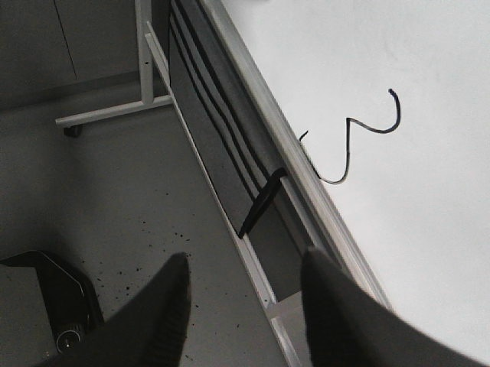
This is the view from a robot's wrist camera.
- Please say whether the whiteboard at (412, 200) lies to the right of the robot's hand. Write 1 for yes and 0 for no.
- 1
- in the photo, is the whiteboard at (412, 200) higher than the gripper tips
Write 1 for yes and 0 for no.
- 1.
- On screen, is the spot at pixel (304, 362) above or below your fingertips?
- Below.
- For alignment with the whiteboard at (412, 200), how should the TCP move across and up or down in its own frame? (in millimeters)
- Right: 132mm, down: 53mm.
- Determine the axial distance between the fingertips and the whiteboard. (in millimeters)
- Approx. 172mm.
